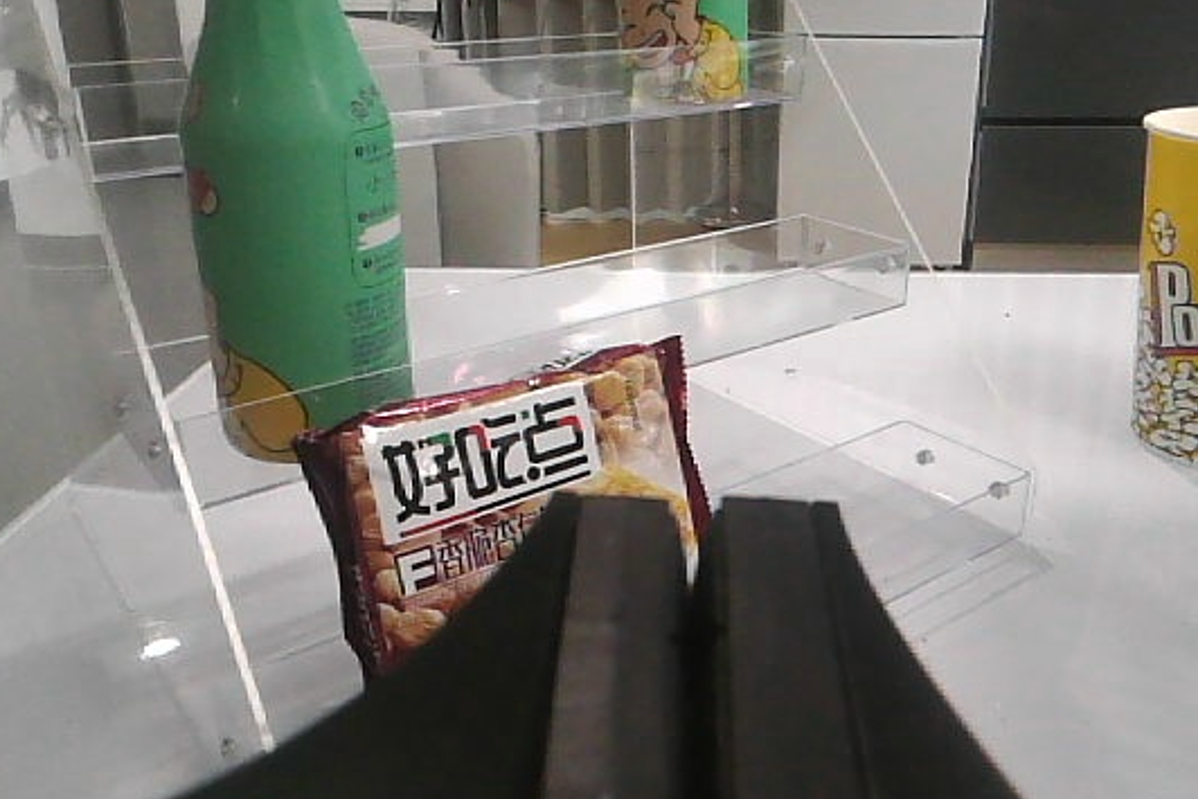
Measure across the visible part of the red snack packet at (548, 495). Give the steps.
Physical span ~ 13.3 cm
Edge pixels: (337, 552), (691, 457)
Apparent span = sqrt((691 - 337)**2 + (552 - 457)**2) = 367 px
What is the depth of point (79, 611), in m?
0.471
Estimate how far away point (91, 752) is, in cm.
38.9
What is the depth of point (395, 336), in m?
0.385
